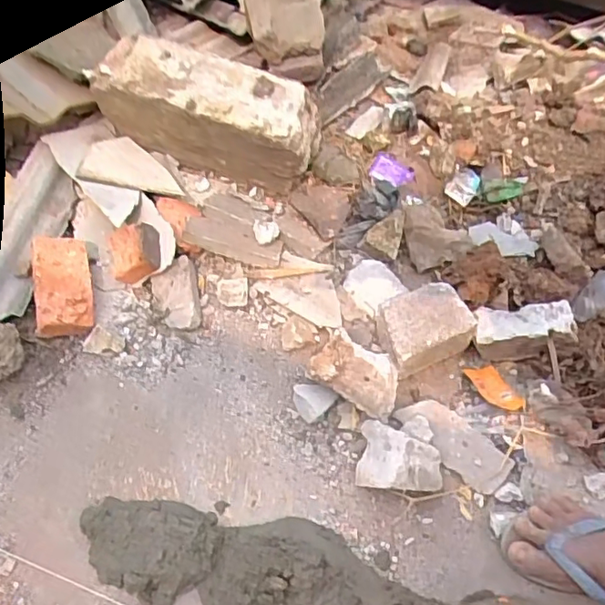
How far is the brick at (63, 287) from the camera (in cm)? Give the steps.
Edge pixels: (58, 237), (65, 336)
Actual size ≈ 15.9 cm
Size in the image = √((65 − 58)² + (336 − 237)²) = 99 px
Focal length ≈ 580 px
Depth = focal length × actual size ÷ size in the image = 580 × 15.9 ÷ 99 = 93.2 cm
